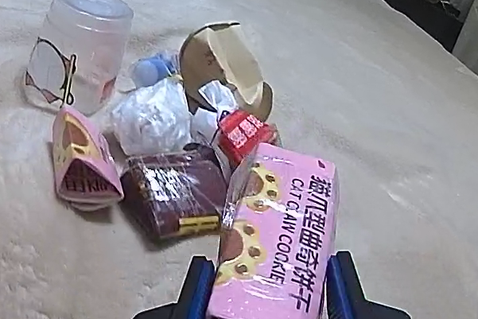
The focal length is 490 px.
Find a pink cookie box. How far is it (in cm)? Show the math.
Location: (277, 257)
Edges: (219, 257), (325, 275)
Span in the image = √((325 − 219)² + (275 − 257)²) = 108 px
True span ≈ 2.5 cm
Distance from the camera = focal length × true span / span in the image = 490 × 2.5 / 108 = 11.3 cm
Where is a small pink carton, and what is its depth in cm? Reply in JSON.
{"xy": [82, 157], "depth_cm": 23.7}
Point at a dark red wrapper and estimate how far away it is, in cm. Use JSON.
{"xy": [173, 193], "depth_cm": 26.5}
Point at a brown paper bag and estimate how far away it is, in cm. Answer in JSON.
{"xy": [229, 70], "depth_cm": 39.1}
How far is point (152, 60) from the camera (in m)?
0.361
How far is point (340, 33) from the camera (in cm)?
84.7
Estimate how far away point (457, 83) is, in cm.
94.2
